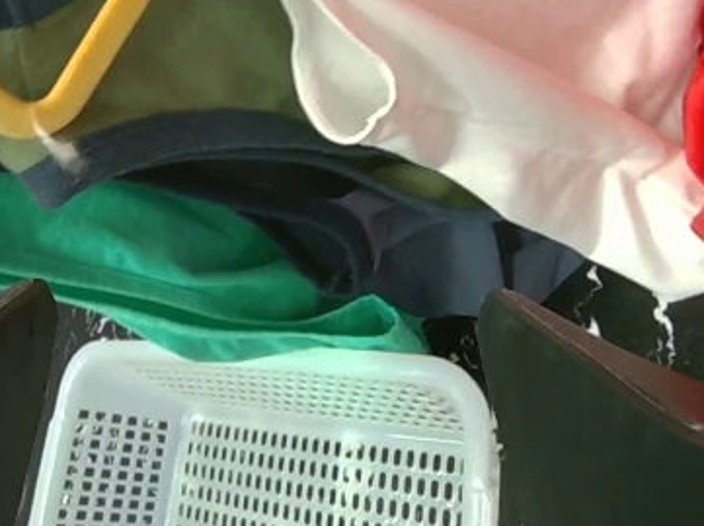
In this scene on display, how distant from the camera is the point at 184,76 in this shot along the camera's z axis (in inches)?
10.66

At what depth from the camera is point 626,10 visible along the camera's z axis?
0.365 meters

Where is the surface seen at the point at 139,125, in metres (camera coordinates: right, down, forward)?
(-0.074, -0.048, 0.258)

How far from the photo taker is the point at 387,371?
1.366 feet

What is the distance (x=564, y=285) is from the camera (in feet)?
1.599

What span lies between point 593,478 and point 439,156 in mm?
280

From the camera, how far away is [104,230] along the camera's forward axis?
0.327m

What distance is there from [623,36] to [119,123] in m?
0.247

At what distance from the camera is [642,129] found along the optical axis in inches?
15.16

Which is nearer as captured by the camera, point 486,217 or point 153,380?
point 486,217

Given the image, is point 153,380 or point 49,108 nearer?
point 49,108

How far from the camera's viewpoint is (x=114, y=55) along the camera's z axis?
22.7cm

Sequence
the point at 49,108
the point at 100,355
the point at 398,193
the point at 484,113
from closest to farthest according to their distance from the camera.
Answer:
the point at 49,108, the point at 484,113, the point at 398,193, the point at 100,355

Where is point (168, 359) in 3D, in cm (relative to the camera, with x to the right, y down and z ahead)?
(-12.6, 6.6, 51.8)

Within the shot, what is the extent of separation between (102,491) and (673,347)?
410 mm

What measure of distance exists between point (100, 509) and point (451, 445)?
27.4cm

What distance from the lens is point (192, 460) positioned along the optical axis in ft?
2.008

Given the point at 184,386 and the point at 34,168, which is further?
the point at 184,386

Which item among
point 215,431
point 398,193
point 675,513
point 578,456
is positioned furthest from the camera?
point 215,431

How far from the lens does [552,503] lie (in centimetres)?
11.5

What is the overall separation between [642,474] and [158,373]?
506mm

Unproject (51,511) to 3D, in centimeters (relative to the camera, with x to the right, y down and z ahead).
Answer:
(-22.0, 18.2, 55.1)

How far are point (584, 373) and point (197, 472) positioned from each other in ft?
1.795
